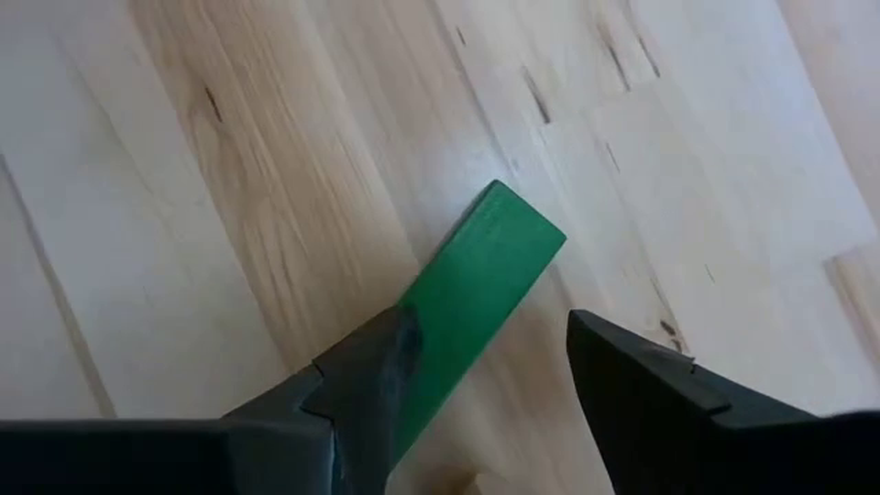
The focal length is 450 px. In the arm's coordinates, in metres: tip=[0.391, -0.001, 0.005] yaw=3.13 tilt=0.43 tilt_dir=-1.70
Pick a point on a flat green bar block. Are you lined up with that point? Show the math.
Flat green bar block: pixel (506, 259)
Where the gripper would land: (492, 324)
Gap right in the picture: about 0.003 m
Gap up in the picture: about 0.016 m
Picture right, in the arm's axes = (cos(yaw), sin(yaw)) = (cos(3.13), sin(3.13)) = (-1.000, 0.012)
Picture up, in the arm's axes = (-sin(yaw), cos(yaw)) = (-0.012, -1.000)
Move = gap right * picture right + gap up * picture up = 0.003 * (-1.000, 0.012) + 0.016 * (-0.012, -1.000) = (-0.003, -0.016) m
Goal = tip + move = (0.391, -0.001) + (-0.003, -0.016) = (0.388, -0.017) m
Length of the move = sqrt((-0.003)^2 + (-0.016)^2) = 0.016 m
Lined up (within 0.02 m)? 0.016 < 0.02, so yes
